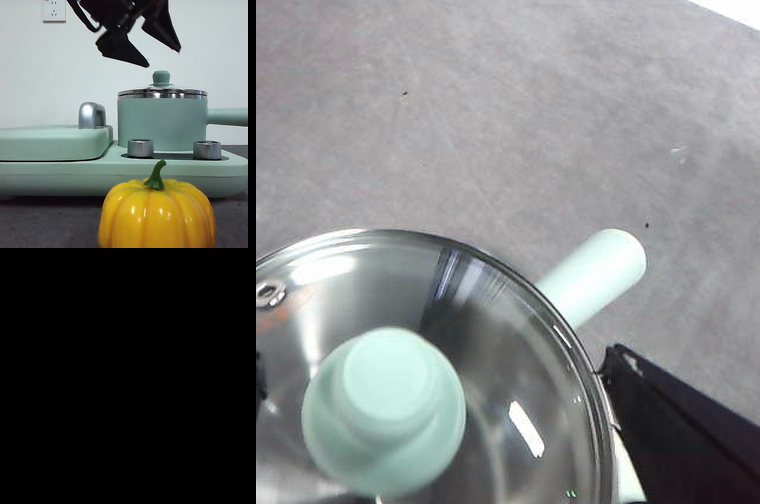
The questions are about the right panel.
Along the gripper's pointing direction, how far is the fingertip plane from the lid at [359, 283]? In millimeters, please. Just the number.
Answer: 91
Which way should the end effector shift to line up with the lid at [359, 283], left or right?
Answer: left
